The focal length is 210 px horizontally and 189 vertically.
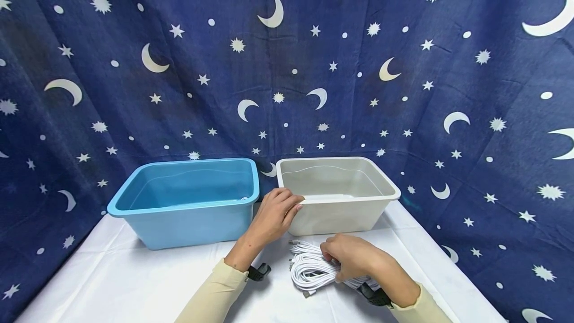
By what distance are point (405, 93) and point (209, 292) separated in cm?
74.4

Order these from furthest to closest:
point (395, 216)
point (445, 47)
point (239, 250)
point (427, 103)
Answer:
1. point (395, 216)
2. point (427, 103)
3. point (445, 47)
4. point (239, 250)

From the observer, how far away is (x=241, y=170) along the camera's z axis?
68.6 cm

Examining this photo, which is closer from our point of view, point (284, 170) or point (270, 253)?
point (270, 253)

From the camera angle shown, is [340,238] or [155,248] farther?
[155,248]

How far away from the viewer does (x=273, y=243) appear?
59.5cm

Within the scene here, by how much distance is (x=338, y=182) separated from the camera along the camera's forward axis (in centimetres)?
74.3

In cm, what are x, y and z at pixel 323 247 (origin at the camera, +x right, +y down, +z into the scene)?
(8.7, 21.5, 47.6)

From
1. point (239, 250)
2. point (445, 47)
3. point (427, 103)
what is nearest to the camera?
point (239, 250)

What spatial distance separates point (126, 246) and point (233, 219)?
1.061 feet

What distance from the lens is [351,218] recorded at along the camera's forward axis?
606 mm

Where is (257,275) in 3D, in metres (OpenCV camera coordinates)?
(-0.057, 0.262, 0.435)

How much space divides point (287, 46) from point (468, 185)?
624 millimetres

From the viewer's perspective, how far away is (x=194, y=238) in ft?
1.815

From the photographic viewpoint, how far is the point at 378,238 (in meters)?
0.626

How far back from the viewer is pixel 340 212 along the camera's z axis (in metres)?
0.610

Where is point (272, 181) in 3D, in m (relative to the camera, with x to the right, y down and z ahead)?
(-0.046, 0.079, 0.745)

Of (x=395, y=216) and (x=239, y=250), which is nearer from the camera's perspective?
(x=239, y=250)

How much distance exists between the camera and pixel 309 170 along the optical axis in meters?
0.715

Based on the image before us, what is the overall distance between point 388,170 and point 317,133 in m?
0.335

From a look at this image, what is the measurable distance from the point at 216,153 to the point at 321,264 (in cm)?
45.7

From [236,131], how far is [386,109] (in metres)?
0.471

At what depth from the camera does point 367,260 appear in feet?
1.240
